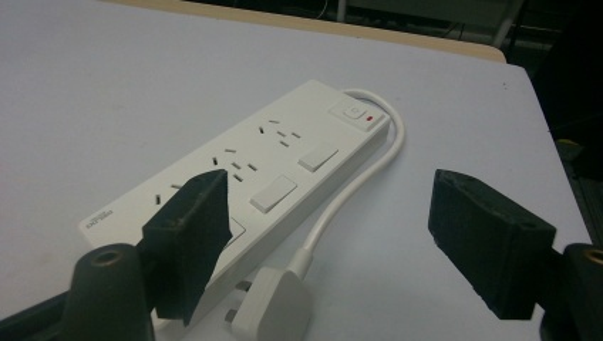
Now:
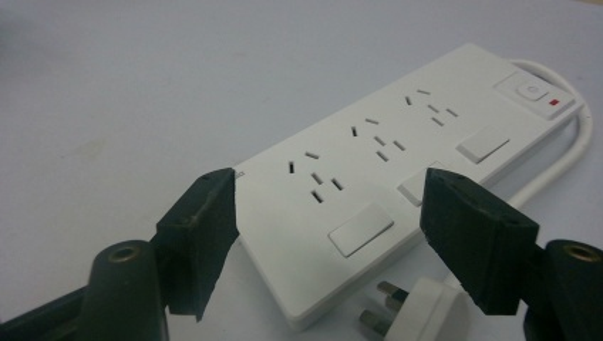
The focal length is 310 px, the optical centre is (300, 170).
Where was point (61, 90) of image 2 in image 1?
out of view
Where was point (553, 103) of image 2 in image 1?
[369, 118]
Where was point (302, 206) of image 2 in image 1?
hidden
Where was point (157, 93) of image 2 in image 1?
[25, 150]
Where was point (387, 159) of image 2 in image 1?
[242, 180]
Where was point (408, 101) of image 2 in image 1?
[261, 130]
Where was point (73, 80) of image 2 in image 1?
out of view
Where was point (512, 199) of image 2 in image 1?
[339, 195]
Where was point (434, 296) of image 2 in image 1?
[268, 279]
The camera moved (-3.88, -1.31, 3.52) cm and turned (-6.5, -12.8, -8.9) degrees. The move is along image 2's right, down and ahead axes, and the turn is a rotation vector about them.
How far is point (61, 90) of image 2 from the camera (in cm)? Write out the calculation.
In image 1: out of view, so can't triangulate
Depth ≈ 26.2 cm
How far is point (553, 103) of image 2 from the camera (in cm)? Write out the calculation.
In image 1: (369, 118)
Lens distortion: small
Corrected for the turn = (369, 118) rotated by (6.5, 12.8, 8.9) degrees = (461, 93)
Parallax in x = 461 − 553 = -92 px
Pixels from centre = 461 − 300 = 161 px
Depth = (focal length × move right − pixels from centre × move ahead) / parallax = (310 × (-3.88) − 161 × 3.52) / (-92) = (-1202.8 − 566.72) / (-92) = -1769.52 / (-92) = 19.2 cm
